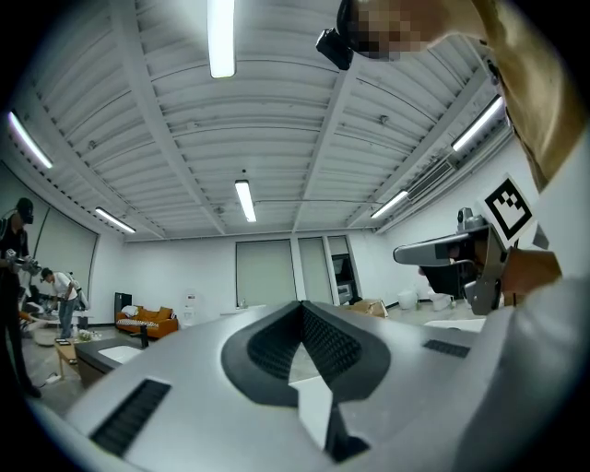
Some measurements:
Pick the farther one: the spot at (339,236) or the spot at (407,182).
spot at (339,236)
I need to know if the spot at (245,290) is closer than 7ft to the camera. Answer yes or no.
no
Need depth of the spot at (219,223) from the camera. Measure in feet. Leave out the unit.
9.5
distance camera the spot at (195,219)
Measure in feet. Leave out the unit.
9.1
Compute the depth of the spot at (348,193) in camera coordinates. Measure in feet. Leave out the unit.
8.9
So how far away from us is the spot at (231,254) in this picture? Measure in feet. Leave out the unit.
10.8
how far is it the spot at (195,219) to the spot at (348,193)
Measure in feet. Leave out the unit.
11.3
